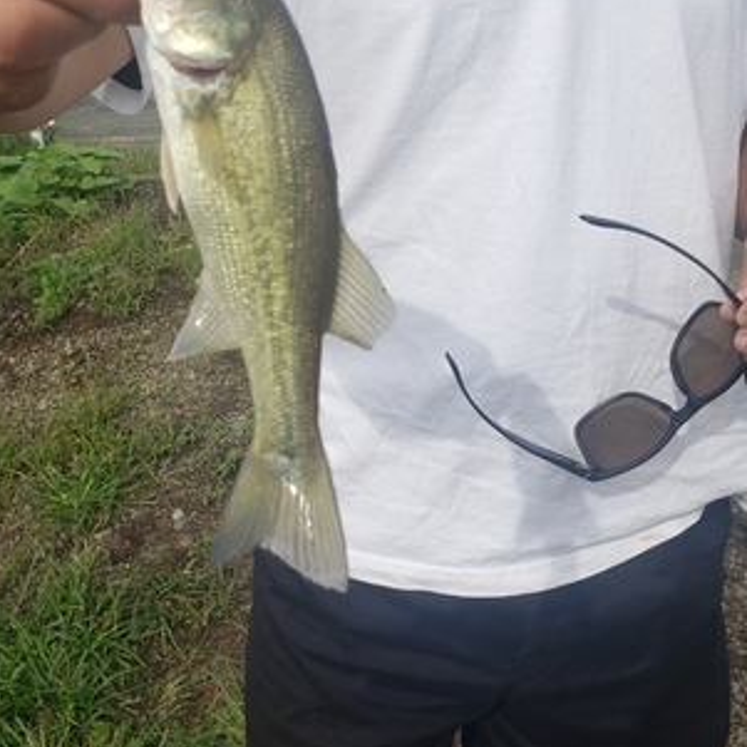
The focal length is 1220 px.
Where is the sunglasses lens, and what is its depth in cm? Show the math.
Location: (624, 430)
Edge pixels: (581, 447), (671, 413)
Size in the image = √((671 - 581)² + (447 - 413)²) = 96 px
Physical size ≈ 5.7 cm
Depth = focal length × physical size / size in the image = 1220 × 5.7 / 96 = 72.4 cm
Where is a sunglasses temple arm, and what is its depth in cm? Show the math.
Location: (514, 438)
Edge pixels: (445, 353), (591, 477)
Size in the image = √((591 - 445)² + (477 - 353)²) = 192 px
Physical size ≈ 11.4 cm
Depth = focal length × physical size / size in the image = 1220 × 11.4 / 192 = 72.4 cm
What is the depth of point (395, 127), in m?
0.69
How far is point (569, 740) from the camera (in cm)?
79.1
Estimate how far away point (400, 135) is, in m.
0.70
